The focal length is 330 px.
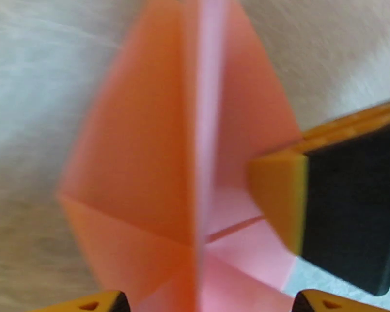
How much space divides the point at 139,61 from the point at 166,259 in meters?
0.08

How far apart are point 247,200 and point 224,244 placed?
22 mm

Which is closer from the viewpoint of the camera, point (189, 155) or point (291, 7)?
point (189, 155)

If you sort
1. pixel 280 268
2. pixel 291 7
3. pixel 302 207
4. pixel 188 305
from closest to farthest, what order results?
pixel 302 207 < pixel 188 305 < pixel 280 268 < pixel 291 7

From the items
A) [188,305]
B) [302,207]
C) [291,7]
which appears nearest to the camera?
[302,207]

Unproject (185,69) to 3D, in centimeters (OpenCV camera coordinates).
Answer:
(-0.4, -3.7, 13.5)

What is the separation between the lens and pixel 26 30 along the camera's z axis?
0.10 m

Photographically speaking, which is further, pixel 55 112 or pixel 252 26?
pixel 252 26

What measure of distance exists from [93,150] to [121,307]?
0.182ft

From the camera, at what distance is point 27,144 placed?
0.327 feet

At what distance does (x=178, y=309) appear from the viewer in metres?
0.12

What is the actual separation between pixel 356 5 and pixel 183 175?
233 mm

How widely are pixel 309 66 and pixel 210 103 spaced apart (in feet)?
0.28

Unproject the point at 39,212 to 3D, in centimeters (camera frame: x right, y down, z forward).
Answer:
(-5.2, 2.0, 10.0)

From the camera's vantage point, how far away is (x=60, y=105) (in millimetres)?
107

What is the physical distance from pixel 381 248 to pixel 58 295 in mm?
108

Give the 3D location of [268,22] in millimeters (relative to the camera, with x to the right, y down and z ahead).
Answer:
(41, -74, 169)

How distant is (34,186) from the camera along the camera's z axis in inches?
3.92

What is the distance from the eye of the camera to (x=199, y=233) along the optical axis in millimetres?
127

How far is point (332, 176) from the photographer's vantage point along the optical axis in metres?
0.09

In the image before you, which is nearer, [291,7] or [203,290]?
[203,290]

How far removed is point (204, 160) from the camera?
13.0 centimetres

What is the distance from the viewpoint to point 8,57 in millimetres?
98
